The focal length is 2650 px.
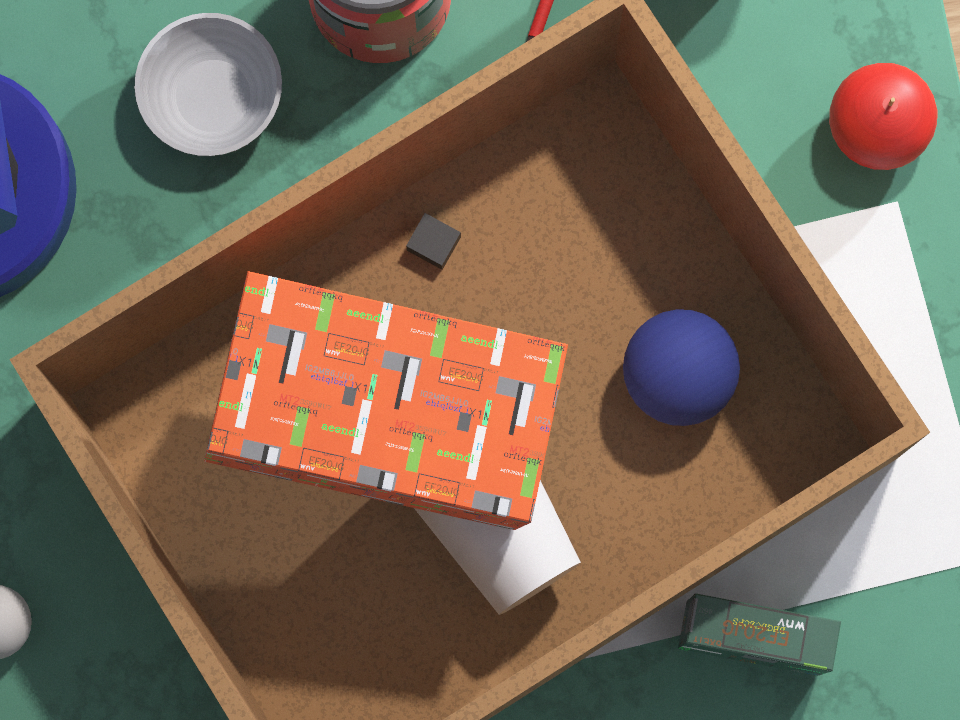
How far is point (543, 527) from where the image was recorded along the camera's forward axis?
1479 mm

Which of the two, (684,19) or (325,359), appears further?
(684,19)

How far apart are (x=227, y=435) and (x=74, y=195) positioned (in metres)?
0.247

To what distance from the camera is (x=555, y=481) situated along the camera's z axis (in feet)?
5.072

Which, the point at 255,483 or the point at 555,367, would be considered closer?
the point at 555,367

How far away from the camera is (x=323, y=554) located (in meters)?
1.540

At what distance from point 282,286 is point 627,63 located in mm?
277

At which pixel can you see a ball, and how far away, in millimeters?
(681,367), 1489 millimeters

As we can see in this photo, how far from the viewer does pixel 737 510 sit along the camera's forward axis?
1.543m

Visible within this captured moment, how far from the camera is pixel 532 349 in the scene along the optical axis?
4.659 ft

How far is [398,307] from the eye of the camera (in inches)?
55.65

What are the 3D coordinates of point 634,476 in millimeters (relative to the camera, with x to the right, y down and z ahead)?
(90, 68, 1546)

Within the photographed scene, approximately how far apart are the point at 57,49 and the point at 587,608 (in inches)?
18.11

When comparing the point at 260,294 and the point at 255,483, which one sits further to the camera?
the point at 255,483

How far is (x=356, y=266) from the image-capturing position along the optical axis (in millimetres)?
1566

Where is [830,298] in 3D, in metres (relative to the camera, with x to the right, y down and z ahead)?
(0.191, -0.033, 1.443)

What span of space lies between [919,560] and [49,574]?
0.505 m

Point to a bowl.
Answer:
(208, 84)

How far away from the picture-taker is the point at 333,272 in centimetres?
156.6
